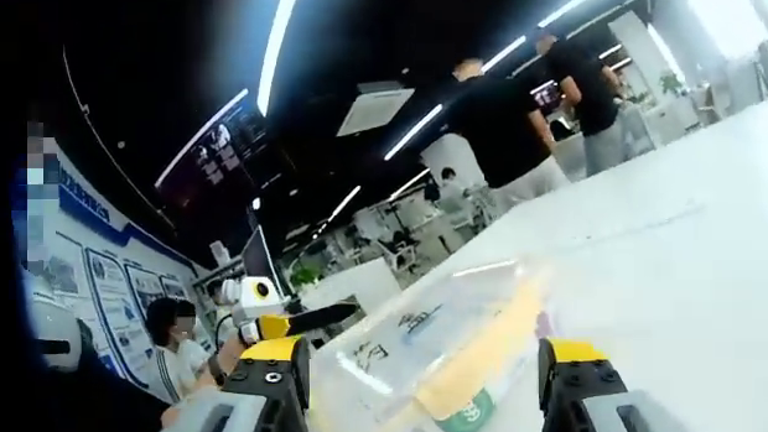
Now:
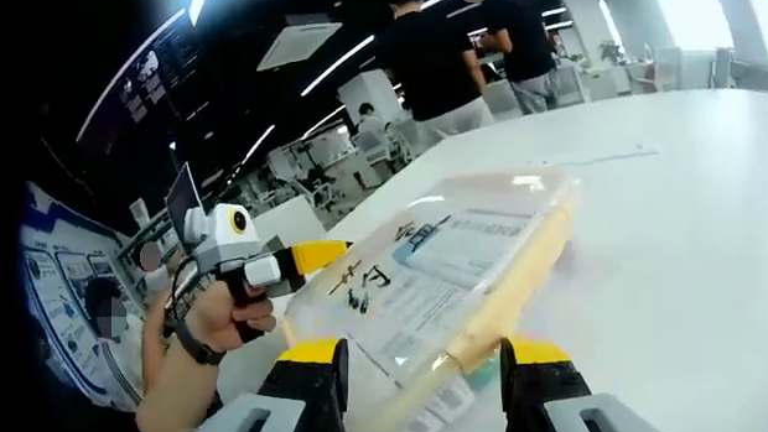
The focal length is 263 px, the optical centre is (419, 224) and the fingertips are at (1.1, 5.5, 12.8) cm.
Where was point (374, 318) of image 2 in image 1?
[372, 378]
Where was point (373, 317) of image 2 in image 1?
[371, 377]
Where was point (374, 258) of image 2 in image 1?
[380, 338]
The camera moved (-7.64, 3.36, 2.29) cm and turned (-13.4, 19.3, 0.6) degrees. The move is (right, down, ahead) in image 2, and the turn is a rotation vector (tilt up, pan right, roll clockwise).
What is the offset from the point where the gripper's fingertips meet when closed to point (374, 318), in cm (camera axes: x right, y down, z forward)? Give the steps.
Match in image 1: (372, 378)
Lens distortion: too large to triangulate
Depth by eye ≈ 15.0 cm
Right of the camera ≈ -2.7 cm
Down from the camera ≈ 5.7 cm
From the fingertips = (right, down, depth) − fingertips = (-2.7, 5.7, 15.0) − (1.1, 5.5, 12.8) = (-3.8, 0.2, 2.2) cm
Between the fingers? no
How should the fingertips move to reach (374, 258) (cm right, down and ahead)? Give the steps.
Match in image 1: (380, 338)
Lens distortion: small
Corrected for the turn = (380, 338) rotated by (13.4, -19.3, -0.6) degrees = (288, 279)
Parallax in x = 288 − 374 = -86 px
Pixels from centre = 288 − 419 = -131 px
Depth = (focal length × move right − pixels from centre × move ahead) / parallax = (263 × (-7.64) − (-131) × 2.29) / (-86) = (-2009.32 − (-299.99)) / (-86) = -1709.33 / (-86) = 19.9 cm
Right of the camera = (x − centre x) × depth / focal length = (374 − 419) × 19.9 / 263 = -3.4 cm
Down from the camera = (y − centre y) × depth / focal length = (258 − 224) × 19.9 / 263 = 2.6 cm
From the fingertips = (right, down, depth) − fingertips = (-3.4, 2.6, 19.9) − (1.1, 5.5, 12.8) = (-4.5, -2.9, 7.1) cm
Between the fingers? no
